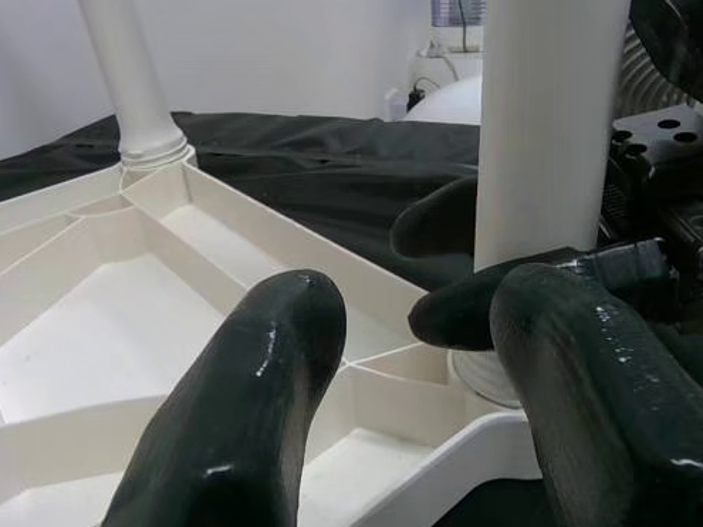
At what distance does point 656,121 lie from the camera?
6.75 inches

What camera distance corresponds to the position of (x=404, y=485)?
0.16 m

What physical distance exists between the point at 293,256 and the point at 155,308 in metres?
0.08

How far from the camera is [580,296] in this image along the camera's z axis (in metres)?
0.08

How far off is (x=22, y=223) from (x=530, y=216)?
33.1 cm

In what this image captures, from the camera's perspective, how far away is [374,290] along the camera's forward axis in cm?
26.5

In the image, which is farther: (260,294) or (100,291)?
(100,291)

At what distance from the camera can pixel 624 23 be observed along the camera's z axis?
135mm

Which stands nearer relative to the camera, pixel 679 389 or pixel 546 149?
pixel 679 389

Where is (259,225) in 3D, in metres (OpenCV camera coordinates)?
(-0.054, -0.022, 0.344)

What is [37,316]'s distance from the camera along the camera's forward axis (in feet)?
1.03

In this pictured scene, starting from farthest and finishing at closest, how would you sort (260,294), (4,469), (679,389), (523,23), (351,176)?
(351,176)
(4,469)
(523,23)
(260,294)
(679,389)

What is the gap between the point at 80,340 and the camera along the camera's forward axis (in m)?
0.29

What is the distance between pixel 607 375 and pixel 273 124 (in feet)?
1.78

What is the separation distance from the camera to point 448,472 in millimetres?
173

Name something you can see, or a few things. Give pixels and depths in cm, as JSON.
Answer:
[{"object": "leg", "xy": [553, 78], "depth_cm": 14.0}]

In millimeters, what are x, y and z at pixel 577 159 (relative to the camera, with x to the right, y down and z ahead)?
(58, -27, 149)

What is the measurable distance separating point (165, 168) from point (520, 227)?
309 mm
